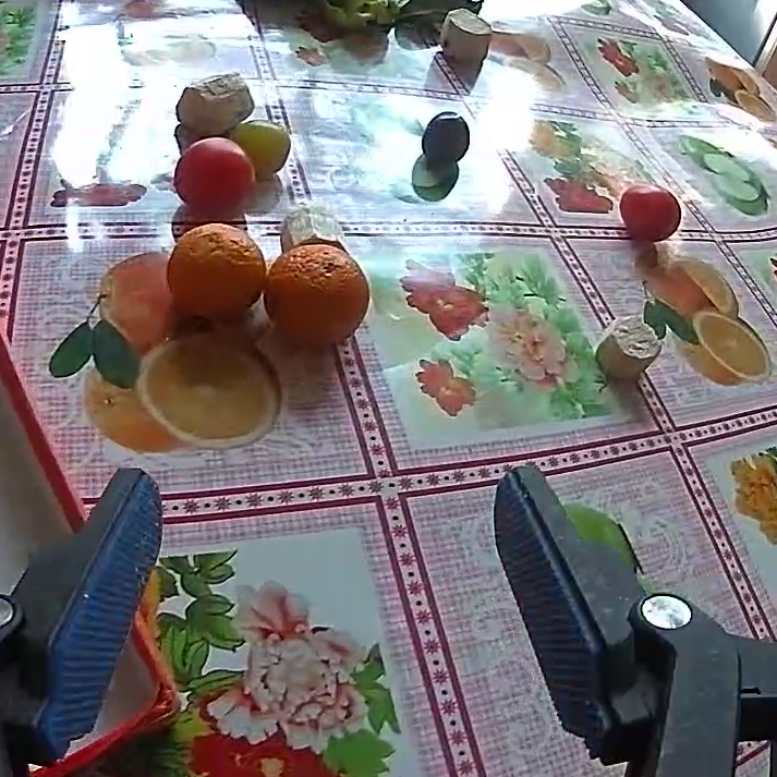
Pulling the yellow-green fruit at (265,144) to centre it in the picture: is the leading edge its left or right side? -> Right
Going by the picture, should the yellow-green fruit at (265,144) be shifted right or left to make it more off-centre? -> Left
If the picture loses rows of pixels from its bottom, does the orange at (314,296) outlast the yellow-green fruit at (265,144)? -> No
